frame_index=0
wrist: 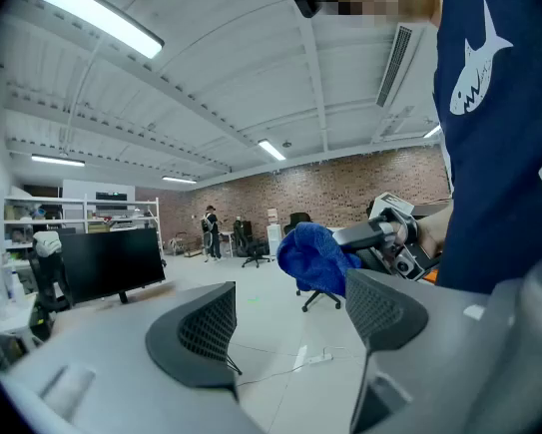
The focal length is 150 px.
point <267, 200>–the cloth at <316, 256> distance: 4.51 meters
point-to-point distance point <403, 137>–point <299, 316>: 4.68 meters
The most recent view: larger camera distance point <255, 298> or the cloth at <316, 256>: Point <255, 298>
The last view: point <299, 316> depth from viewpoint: 1.56 meters
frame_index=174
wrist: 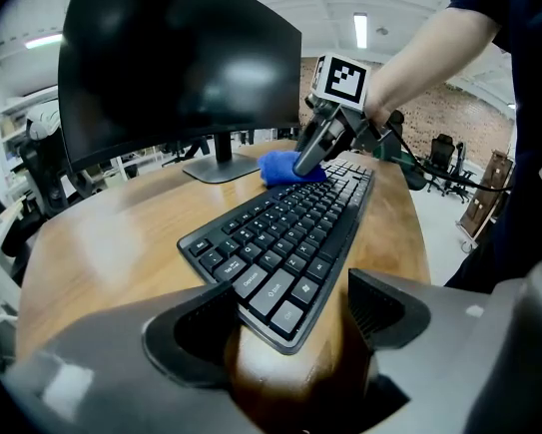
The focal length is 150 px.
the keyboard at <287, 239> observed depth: 0.15 meters
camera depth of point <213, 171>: 0.34 meters
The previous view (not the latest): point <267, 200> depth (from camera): 4.65 meters
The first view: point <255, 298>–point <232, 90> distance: 3.01 meters
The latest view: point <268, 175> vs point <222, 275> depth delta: 0.14 meters
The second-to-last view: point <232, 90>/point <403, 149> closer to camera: Point <232, 90>
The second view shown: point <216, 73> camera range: 0.22 meters
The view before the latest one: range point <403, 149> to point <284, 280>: 4.66 meters
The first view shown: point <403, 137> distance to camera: 2.72 meters
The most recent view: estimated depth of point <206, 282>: 0.11 meters
